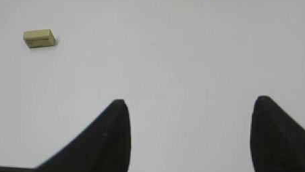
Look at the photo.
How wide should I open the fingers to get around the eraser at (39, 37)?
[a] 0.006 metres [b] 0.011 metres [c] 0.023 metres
c
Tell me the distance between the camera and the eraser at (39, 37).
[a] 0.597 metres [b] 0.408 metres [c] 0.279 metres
b
